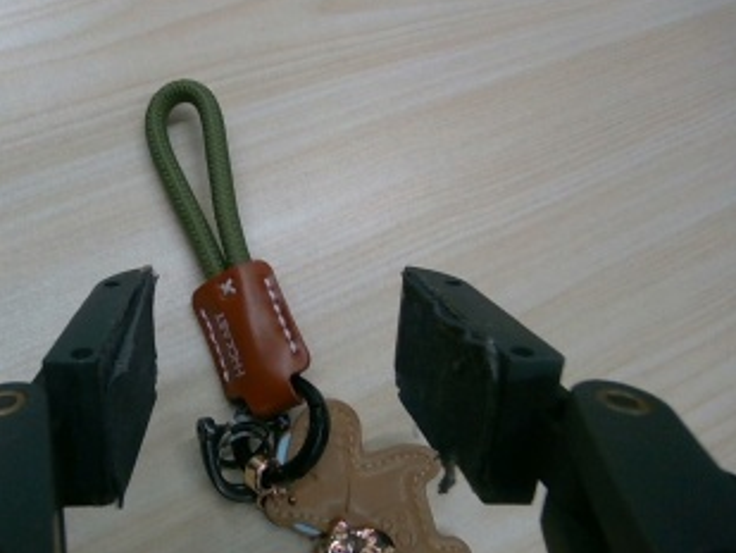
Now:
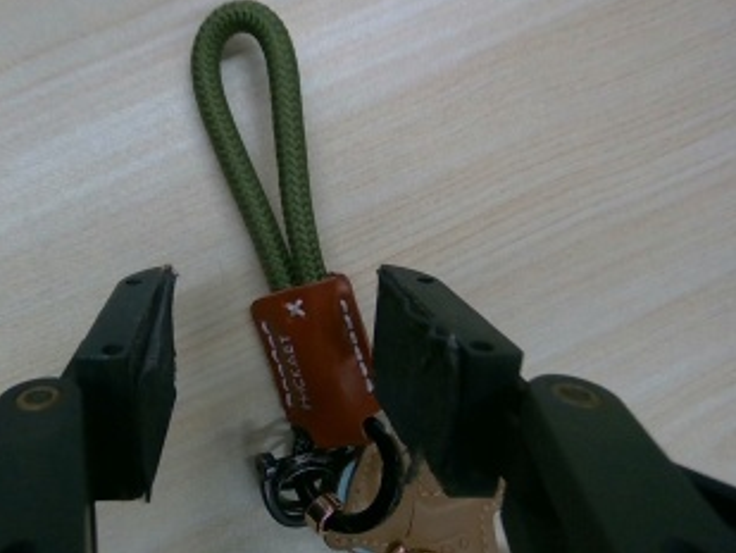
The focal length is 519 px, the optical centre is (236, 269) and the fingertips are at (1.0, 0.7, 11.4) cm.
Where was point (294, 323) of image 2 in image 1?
[226, 300]
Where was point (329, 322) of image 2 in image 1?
[256, 297]
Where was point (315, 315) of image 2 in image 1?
[244, 291]
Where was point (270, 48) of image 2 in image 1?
[204, 111]
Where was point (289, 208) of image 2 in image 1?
[220, 218]
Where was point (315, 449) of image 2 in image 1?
[251, 414]
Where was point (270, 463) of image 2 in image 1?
[210, 426]
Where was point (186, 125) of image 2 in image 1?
[140, 166]
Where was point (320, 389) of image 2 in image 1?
[251, 355]
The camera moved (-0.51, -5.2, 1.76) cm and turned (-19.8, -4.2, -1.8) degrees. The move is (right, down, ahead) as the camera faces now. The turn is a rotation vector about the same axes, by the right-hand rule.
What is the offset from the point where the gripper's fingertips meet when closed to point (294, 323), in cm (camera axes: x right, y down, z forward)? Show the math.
In image 1: (226, 300)
Lens distortion: small
Corrected for the turn = (226, 300) rotated by (19.8, 4.2, 1.8) degrees = (267, 117)
Disparity in y = 117 − 323 = -206 px
Pixels from centre = 117 − 269 = -152 px
Depth = (focal length × move down − pixels from centre × move ahead) ÷ disparity = (519 × (-5.2) − (-152) × 1.76) ÷ (-206) = (-2698.8 − (-267.52)) ÷ (-206) = -2431.28 ÷ (-206) = 11.8 cm
Right of the camera = (x − centre x) × depth ÷ focal length = (294 − 236) × 11.8 ÷ 519 = 1.3 cm
Down from the camera = (y − centre y) × depth ÷ focal length = (323 − 269) × 11.8 ÷ 519 = 1.2 cm
From the fingertips = (right, down, depth) − fingertips = (1.3, 1.2, 11.8) − (1.0, 0.7, 11.4) = (0.3, 0.5, 0.4) cm
Between the fingers? yes
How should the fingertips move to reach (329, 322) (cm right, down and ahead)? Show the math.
In image 1: (256, 297)
Lens distortion: small
Corrected for the turn = (256, 297) rotated by (19.8, 4.2, 1.8) degrees = (298, 114)
Disparity in y = 114 − 322 = -208 px
Pixels from centre = 114 − 269 = -155 px
Depth = (focal length × move down − pixels from centre × move ahead) ÷ disparity = (519 × (-5.2) − (-155) × 1.76) ÷ (-208) = (-2698.8 − (-272.8)) ÷ (-208) = -2426 ÷ (-208) = 11.7 cm
Right of the camera = (x − centre x) × depth ÷ focal length = (329 − 236) × 11.7 ÷ 519 = 2.1 cm
Down from the camera = (y − centre y) × depth ÷ focal length = (322 − 269) × 11.7 ÷ 519 = 1.2 cm
From the fingertips = (right, down, depth) − fingertips = (2.1, 1.2, 11.7) − (1.0, 0.7, 11.4) = (1.1, 0.5, 0.3) cm
Between the fingers? yes
